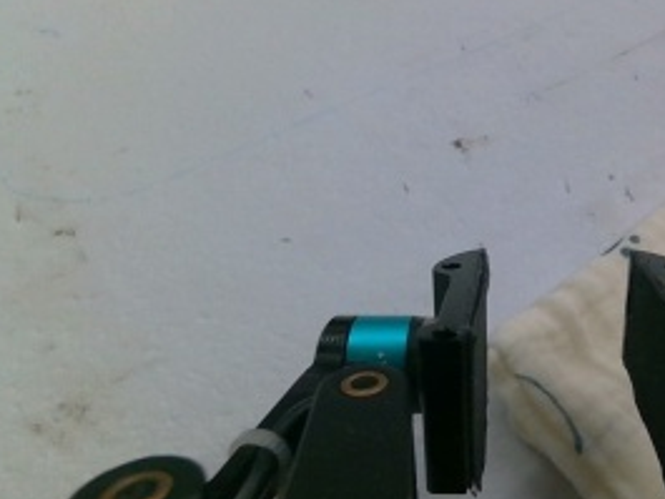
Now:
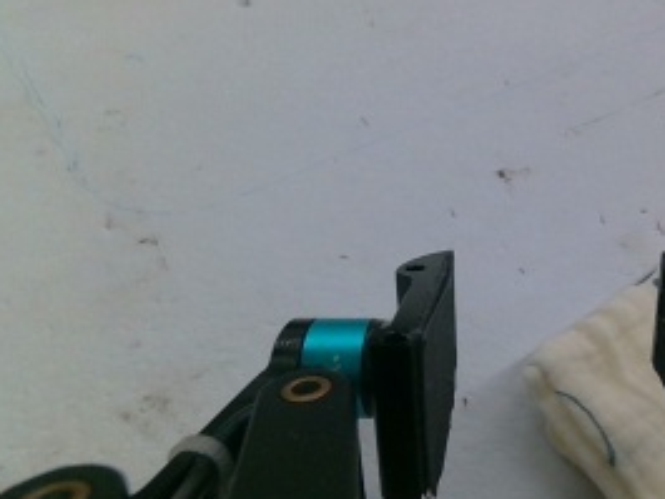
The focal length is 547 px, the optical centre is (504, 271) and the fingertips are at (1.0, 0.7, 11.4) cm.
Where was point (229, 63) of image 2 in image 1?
[157, 36]
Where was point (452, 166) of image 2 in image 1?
[405, 138]
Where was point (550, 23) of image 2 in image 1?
out of view
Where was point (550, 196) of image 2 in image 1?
[511, 166]
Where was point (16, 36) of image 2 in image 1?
out of view
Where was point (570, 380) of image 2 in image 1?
[531, 362]
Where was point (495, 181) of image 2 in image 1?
[451, 152]
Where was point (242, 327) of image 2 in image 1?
[172, 321]
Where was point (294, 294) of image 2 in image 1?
[232, 283]
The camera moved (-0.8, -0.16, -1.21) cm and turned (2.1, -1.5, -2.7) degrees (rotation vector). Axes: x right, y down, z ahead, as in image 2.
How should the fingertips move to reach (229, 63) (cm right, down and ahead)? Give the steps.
Match in image 1: (157, 36)
Lens distortion: small
With the camera's turn undone = (157, 36) rotated by (-2.1, 1.5, 2.7) degrees = (192, 48)
Disparity in x = 192 − 229 = -37 px
Pixels from centre = 192 − 504 = -312 px
Depth = (focal length × move right − pixels from centre × move ahead) ÷ disparity = (547 × (-0.8) − (-312) × (-1.21)) ÷ (-37) = (-437.6 − 377.52) ÷ (-37) = -815.12 ÷ (-37) = 22.0 cm
Right of the camera = (x − centre x) × depth ÷ focal length = (229 − 504) × 22.0 ÷ 547 = -11.1 cm
Down from the camera = (y − centre y) × depth ÷ focal length = (63 − 271) × 22.0 ÷ 547 = -8.4 cm
From the fingertips = (right, down, depth) − fingertips = (-11.1, -8.4, 22.0) − (1.0, 0.7, 11.4) = (-12.1, -9.1, 10.6) cm
If I closed now, would that point be between the fingertips? no
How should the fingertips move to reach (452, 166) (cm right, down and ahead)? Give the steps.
Match in image 1: (405, 138)
Lens distortion: small
With the camera's turn undone = (405, 138) rotated by (-2.1, 1.5, 2.7) degrees = (426, 155)
Disparity in x = 426 − 452 = -26 px
Pixels from centre = 426 − 504 = -78 px
Depth = (focal length × move right − pixels from centre × move ahead) ÷ disparity = (547 × (-0.8) − (-78) × (-1.21)) ÷ (-26) = (-437.6 − 94.38) ÷ (-26) = -531.98 ÷ (-26) = 20.5 cm
Right of the camera = (x − centre x) × depth ÷ focal length = (452 − 504) × 20.5 ÷ 547 = -1.9 cm
Down from the camera = (y − centre y) × depth ÷ focal length = (166 − 271) × 20.5 ÷ 547 = -3.9 cm
From the fingertips = (right, down, depth) − fingertips = (-1.9, -3.9, 20.5) − (1.0, 0.7, 11.4) = (-2.9, -4.6, 9.1) cm
If I closed now, would that point be between the fingertips? no
